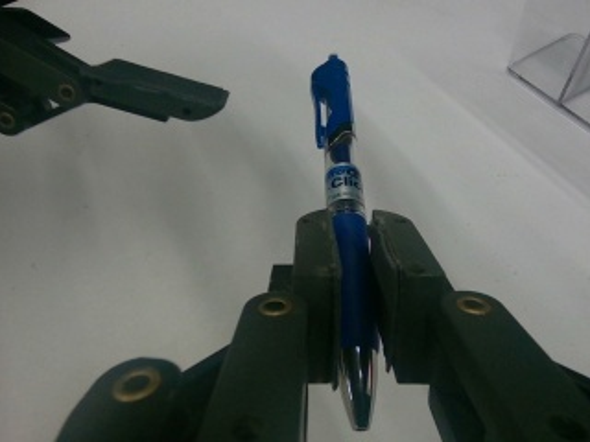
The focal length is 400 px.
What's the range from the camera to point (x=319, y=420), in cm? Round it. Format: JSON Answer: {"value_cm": 16}
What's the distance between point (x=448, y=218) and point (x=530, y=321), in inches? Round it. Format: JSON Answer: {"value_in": 2}
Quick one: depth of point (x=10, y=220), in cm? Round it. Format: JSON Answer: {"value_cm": 25}
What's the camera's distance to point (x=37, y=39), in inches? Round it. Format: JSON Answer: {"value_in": 5}
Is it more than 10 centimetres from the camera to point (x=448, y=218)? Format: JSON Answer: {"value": true}
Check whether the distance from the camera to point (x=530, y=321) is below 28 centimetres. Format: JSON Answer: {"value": true}
